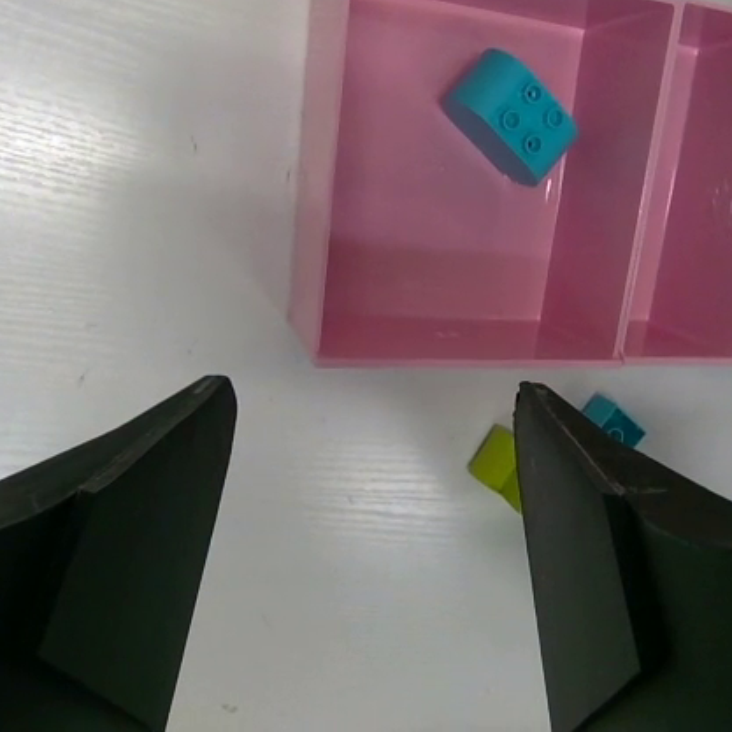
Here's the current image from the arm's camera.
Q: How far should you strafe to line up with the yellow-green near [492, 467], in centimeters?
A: 6.1 centimeters right
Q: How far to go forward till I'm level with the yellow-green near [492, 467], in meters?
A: approximately 0.101 meters
